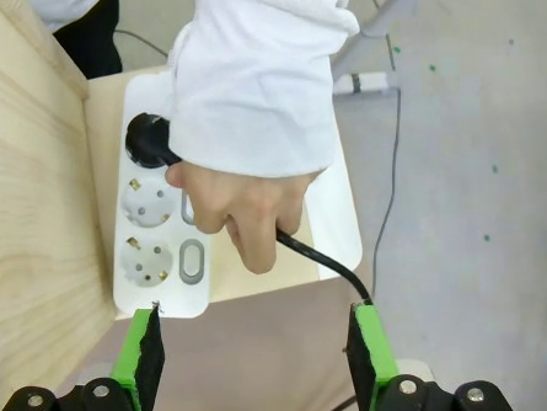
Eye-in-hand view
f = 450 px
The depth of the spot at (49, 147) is 237 mm.
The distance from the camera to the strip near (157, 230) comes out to 304 mm.
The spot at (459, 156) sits 1451 mm from the camera.
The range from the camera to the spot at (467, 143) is 1461 mm.
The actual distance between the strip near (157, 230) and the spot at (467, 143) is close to 1407 mm.
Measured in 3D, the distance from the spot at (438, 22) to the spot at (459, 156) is 506 mm.
